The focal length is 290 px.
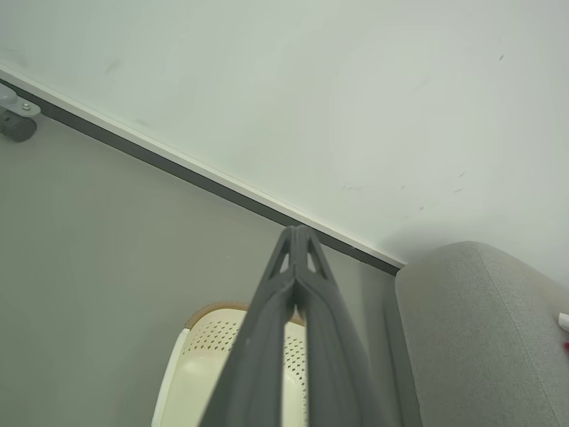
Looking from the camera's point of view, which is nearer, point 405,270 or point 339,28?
point 339,28

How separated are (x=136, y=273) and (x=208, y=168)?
300mm

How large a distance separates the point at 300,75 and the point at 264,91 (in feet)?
0.261

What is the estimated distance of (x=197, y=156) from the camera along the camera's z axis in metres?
0.718

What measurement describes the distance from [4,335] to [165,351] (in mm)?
235

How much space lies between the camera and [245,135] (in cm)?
66.4

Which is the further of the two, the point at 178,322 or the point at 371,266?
the point at 371,266

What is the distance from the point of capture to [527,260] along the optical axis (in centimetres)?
82.4

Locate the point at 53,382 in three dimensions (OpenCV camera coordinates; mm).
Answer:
(-337, 246, 401)

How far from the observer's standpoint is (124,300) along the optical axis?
0.521 metres

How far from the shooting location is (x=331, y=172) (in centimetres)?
70.4

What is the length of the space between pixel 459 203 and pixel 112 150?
88.0cm

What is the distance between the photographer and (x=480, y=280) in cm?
56.1

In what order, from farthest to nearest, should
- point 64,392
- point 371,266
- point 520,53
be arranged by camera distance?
point 371,266, point 520,53, point 64,392

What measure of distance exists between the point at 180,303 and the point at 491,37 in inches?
29.64

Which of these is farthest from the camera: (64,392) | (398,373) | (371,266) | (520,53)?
(371,266)

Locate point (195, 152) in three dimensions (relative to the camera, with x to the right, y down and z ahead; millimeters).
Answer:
(-213, -148, 709)

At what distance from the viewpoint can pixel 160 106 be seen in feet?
2.100

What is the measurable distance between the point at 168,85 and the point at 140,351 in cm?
51.6

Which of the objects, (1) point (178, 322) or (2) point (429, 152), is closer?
(1) point (178, 322)

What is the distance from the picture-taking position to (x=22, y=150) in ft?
1.964

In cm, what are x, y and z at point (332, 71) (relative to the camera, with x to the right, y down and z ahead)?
(9.3, -27.2, 55.6)

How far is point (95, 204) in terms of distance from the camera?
60.9cm
